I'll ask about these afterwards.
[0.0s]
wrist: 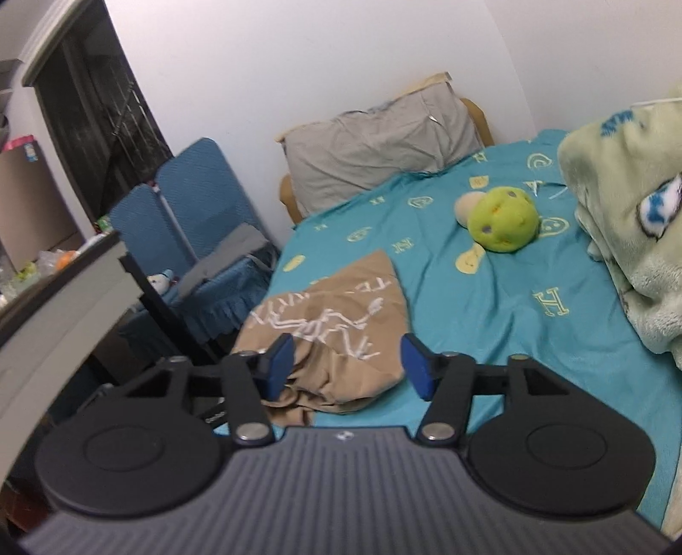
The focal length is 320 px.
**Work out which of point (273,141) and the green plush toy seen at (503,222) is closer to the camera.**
The green plush toy seen at (503,222)

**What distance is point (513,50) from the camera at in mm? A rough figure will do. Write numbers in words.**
Nine hundred twelve millimetres

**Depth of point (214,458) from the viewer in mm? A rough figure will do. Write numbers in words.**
Forty-six millimetres

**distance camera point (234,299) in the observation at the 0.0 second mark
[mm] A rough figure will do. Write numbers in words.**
One thousand seventy-five millimetres

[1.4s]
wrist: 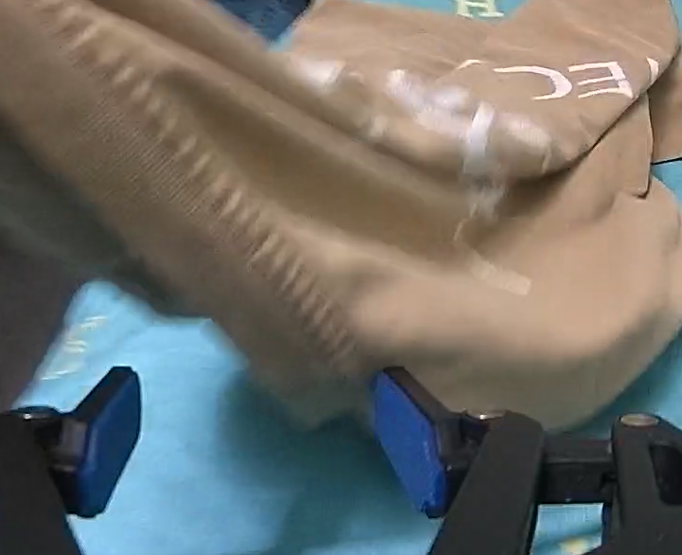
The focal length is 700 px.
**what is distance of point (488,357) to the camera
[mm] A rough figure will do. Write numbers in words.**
One hundred eighty-three millimetres

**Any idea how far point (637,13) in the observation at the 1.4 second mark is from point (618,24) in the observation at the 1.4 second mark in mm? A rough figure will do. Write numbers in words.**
Twenty-two millimetres

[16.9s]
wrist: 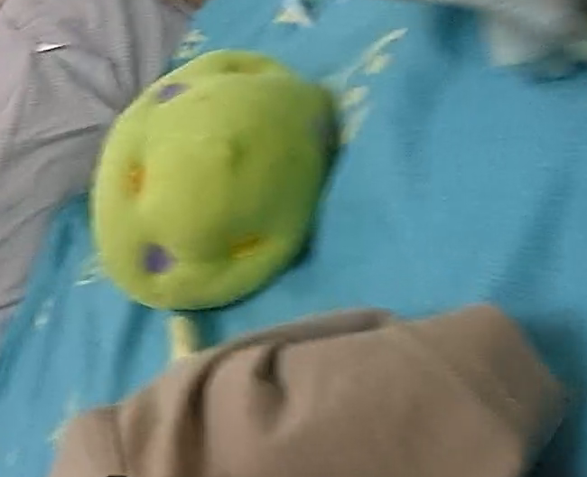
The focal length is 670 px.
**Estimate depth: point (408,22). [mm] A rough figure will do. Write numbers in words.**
Two hundred ninety-five millimetres

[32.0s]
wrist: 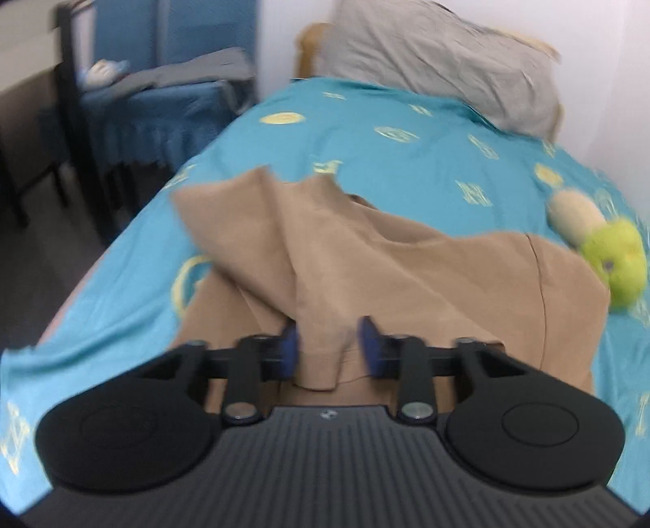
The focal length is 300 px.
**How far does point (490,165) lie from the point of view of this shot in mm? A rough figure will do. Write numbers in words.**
Four hundred forty-one millimetres

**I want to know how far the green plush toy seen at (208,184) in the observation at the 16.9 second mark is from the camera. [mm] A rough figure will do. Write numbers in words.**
Two hundred eighty-seven millimetres

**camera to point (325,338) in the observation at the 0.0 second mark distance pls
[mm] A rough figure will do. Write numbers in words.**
Four hundred sixteen millimetres

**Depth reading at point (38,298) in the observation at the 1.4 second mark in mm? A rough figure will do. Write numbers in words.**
One thousand seventy-eight millimetres

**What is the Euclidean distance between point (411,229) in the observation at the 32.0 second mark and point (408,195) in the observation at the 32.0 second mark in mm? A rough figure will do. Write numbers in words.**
One hundred forty-one millimetres

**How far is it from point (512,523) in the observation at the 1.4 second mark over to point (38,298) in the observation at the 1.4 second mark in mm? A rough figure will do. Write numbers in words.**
One thousand one hundred twenty-eight millimetres

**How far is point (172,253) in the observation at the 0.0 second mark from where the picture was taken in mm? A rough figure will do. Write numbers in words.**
One thousand three hundred eighty-five millimetres

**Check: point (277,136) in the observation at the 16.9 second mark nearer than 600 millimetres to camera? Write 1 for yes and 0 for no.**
1

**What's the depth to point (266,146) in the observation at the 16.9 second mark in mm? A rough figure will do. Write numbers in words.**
Two hundred ninety millimetres

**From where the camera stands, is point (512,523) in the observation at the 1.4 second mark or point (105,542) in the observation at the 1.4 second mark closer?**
Point (512,523) in the observation at the 1.4 second mark

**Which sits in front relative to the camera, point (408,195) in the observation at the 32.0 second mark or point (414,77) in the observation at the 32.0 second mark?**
Point (408,195) in the observation at the 32.0 second mark

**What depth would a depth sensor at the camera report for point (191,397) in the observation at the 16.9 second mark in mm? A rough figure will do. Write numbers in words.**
One hundred fifty-one millimetres

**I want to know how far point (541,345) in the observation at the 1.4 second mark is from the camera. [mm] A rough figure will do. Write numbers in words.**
One hundred ninety-two millimetres

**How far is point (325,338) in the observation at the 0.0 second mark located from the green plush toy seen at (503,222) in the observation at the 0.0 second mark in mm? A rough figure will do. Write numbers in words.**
Three hundred thirty-six millimetres

